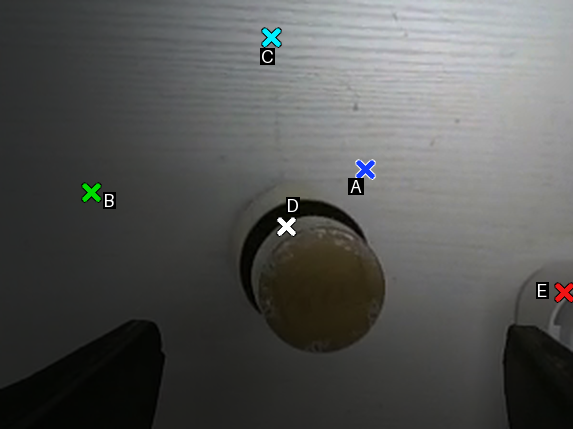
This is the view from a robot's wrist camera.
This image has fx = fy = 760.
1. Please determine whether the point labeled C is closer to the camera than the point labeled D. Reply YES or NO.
NO.
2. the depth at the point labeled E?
~28.0 cm.
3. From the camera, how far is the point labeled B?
~30.9 cm.
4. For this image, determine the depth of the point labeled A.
~31.4 cm.
